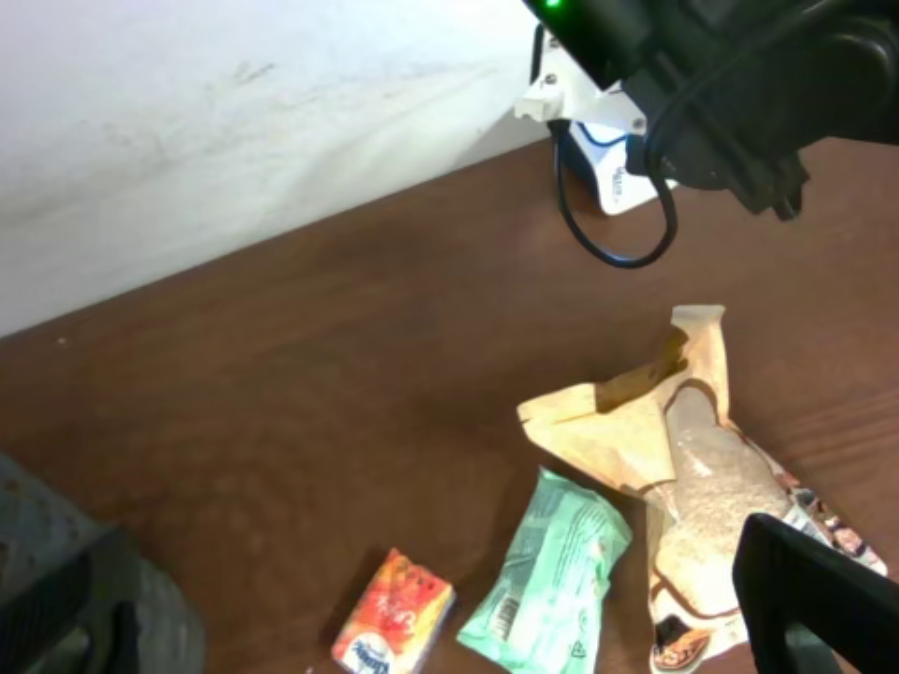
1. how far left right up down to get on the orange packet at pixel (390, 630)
left: 3.0 cm; down: 25.4 cm
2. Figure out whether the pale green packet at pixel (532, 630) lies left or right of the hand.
right
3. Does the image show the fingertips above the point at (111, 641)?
yes
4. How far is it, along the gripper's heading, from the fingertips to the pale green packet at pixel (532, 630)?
17.1 cm
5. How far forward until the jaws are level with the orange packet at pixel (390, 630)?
18.5 cm
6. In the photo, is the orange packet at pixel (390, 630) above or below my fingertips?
below
